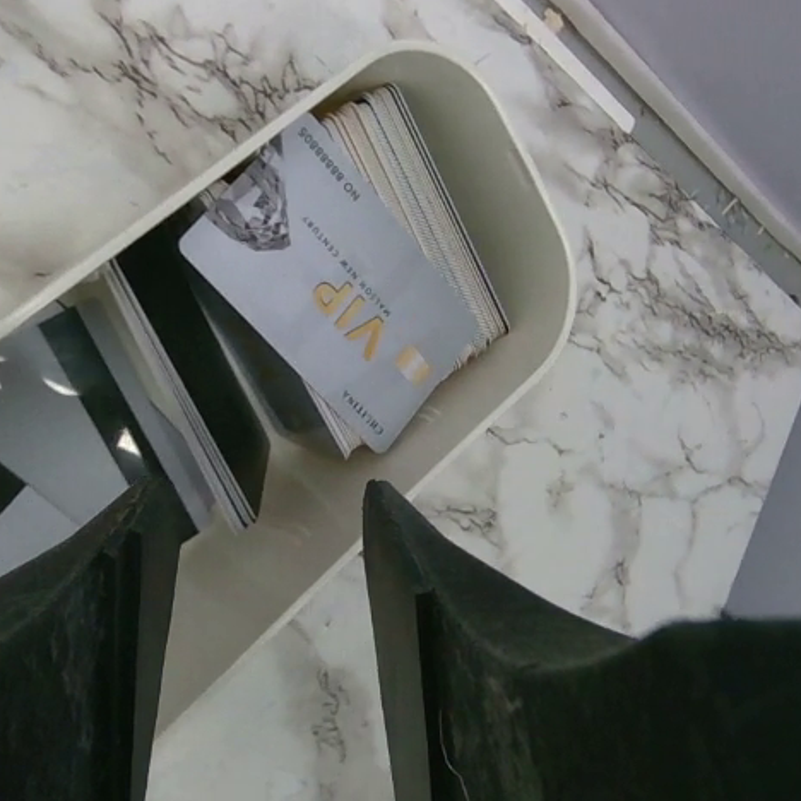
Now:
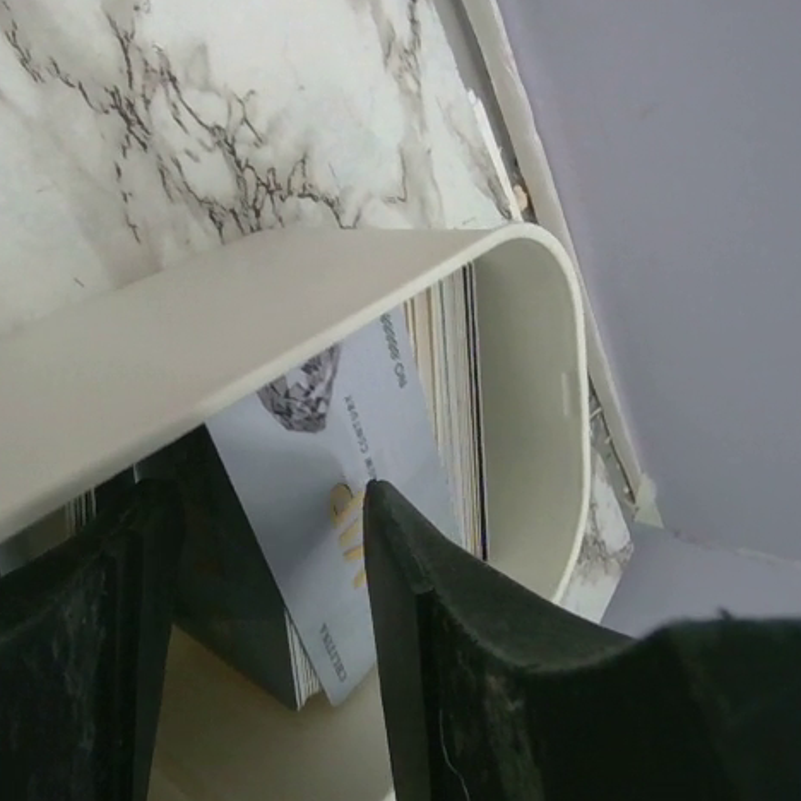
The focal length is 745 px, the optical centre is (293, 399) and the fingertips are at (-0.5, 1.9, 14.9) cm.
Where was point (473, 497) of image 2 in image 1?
[475, 282]
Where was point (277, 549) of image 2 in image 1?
[277, 334]
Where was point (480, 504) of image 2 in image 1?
[485, 287]
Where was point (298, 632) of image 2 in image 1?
[323, 398]
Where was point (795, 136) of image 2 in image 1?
out of view
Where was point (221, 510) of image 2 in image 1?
[215, 309]
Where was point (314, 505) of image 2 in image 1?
[301, 301]
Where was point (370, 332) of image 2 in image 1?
[306, 164]
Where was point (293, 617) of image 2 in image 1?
[313, 386]
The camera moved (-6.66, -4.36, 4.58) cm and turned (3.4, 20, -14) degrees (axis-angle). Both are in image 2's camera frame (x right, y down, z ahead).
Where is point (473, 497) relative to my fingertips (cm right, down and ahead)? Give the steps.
Match in image 1: (475, 282)
Lens distortion: small
Corrected for the turn = (475, 282) rotated by (-3.4, -20, 14) degrees = (230, 344)
Parallax in x = 230 - 473 = -243 px
Pixels from centre = 230 - 293 = -63 px
Depth = (focal length * move right - pixels from centre * move ahead) / parallax = (745 * (-6.66) - (-63) * 4.58) / (-243) = (-4961.7 - (-288.54)) / (-243) = -4673.16 / (-243) = 19.2 cm
Right of the camera = (x - centre x) * depth / focal length = (473 - 293) * 19.2 / 745 = 4.6 cm
Down from the camera = (y - centre y) * depth / focal length = (497 - 399) * 19.2 / 745 = 2.5 cm
From the fingertips = (right, down, depth) - fingertips = (4.6, 2.5, 19.2) - (-0.5, 1.9, 14.9) = (5.1, 0.6, 4.3) cm
Would the fingertips close on that exact spot? no
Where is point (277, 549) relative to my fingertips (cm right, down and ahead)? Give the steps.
Match in image 1: (277, 334)
Lens distortion: small
Corrected for the turn = (277, 334) rotated by (-3.4, -20, 14) degrees = (19, 340)
Parallax in x = 19 - 277 = -258 px
Pixels from centre = 19 - 293 = -274 px
Depth = (focal length * move right - pixels from centre * move ahead) / parallax = (745 * (-6.66) - (-274) * 4.58) / (-258) = (-4961.7 - (-1254.92)) / (-258) = -3706.78 / (-258) = 14.4 cm
Right of the camera = (x - centre x) * depth / focal length = (277 - 293) * 14.4 / 745 = -0.3 cm
Down from the camera = (y - centre y) * depth / focal length = (549 - 399) * 14.4 / 745 = 2.9 cm
From the fingertips = (right, down, depth) - fingertips = (-0.3, 2.9, 14.4) - (-0.5, 1.9, 14.9) = (0.2, 1.0, -0.5) cm
Would the fingertips close on that exact spot? yes
